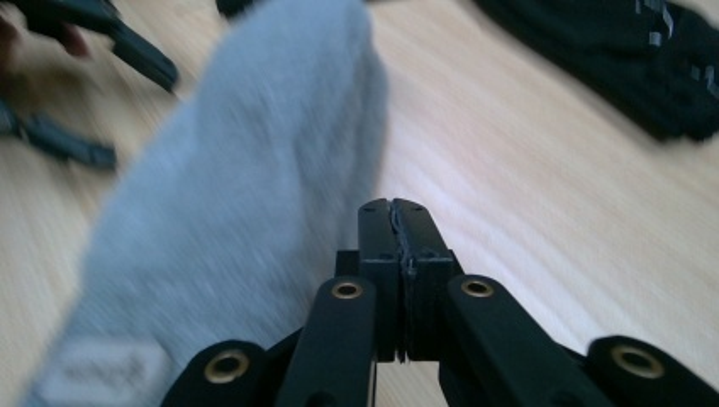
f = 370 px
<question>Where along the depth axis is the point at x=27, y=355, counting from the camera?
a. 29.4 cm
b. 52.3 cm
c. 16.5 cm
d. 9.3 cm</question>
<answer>c</answer>
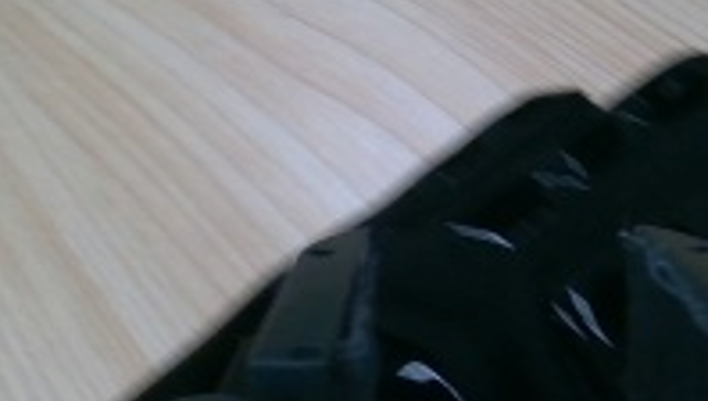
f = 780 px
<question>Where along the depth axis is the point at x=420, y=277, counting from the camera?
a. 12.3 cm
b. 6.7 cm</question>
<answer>a</answer>
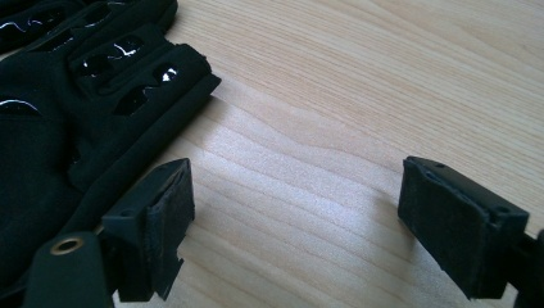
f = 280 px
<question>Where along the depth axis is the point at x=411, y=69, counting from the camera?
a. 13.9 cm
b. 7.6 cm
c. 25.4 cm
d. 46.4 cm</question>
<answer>a</answer>
